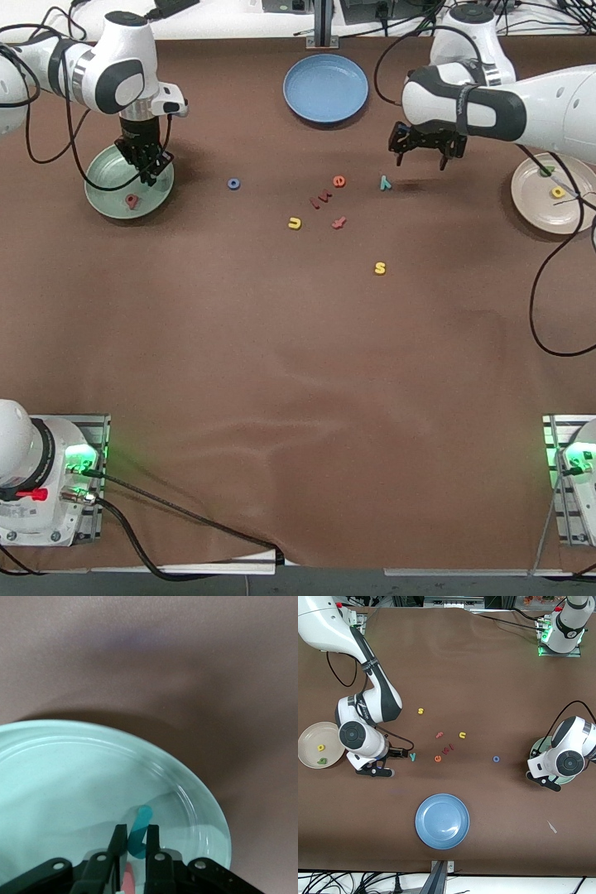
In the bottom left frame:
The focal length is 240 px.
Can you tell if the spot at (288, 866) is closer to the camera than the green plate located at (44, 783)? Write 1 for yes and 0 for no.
0
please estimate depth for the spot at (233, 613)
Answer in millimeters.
Around 120 millimeters.
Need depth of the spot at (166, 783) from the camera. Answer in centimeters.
Estimated at 14.9 centimeters.
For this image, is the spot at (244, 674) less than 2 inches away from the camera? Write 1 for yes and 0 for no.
0
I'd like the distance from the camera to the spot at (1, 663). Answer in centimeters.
Approximately 13.0 centimeters.
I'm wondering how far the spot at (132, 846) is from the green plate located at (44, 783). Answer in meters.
Looks like 0.068 meters.
